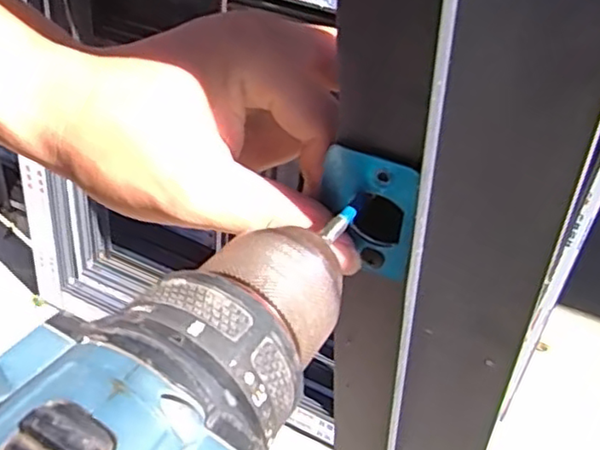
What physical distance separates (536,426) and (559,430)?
1.69 inches

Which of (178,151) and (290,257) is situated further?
(178,151)

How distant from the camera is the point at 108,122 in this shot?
21.8cm

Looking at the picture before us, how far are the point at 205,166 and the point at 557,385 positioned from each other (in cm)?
128.3

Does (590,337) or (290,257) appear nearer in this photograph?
(290,257)

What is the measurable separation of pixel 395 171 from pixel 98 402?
5.09 inches

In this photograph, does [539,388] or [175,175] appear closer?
[175,175]

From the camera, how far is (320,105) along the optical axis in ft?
0.73

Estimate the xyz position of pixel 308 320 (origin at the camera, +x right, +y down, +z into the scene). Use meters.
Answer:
(0.002, 0.024, 0.161)

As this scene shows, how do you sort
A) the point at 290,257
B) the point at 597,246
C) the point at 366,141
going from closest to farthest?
the point at 290,257
the point at 366,141
the point at 597,246

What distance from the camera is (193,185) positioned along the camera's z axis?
21.7 centimetres

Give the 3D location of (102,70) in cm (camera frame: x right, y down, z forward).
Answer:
(-7.0, -5.5, 22.7)

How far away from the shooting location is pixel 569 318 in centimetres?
142.1

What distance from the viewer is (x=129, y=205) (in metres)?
0.23

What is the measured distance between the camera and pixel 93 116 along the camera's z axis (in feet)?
0.72

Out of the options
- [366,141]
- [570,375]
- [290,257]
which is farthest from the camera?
[570,375]

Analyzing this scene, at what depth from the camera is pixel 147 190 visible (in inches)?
8.57

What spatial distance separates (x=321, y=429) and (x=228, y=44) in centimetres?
103.4

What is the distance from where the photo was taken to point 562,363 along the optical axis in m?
1.34

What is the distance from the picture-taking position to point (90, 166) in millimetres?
224

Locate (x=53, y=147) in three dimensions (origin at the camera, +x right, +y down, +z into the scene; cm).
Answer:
(-8.9, -2.8, 23.0)

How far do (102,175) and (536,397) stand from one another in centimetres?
128.2
